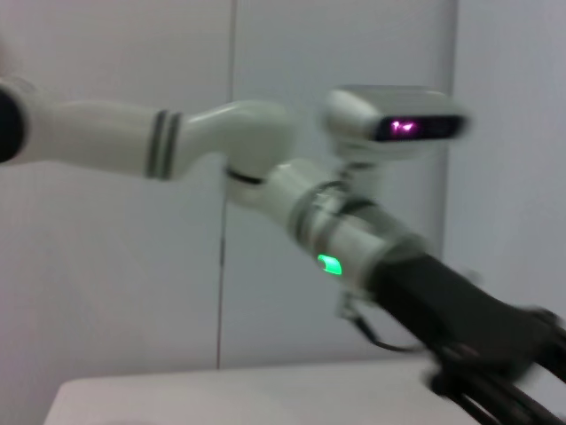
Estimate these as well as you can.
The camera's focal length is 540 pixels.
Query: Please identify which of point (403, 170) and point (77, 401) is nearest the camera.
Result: point (77, 401)
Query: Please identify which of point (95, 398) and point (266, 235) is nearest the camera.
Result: point (95, 398)
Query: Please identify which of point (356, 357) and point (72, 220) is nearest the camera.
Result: point (72, 220)
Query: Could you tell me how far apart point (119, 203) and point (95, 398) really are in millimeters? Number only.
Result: 274
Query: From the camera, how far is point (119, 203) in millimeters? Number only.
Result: 805
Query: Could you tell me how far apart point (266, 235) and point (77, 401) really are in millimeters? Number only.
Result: 357
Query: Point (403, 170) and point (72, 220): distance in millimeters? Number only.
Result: 543
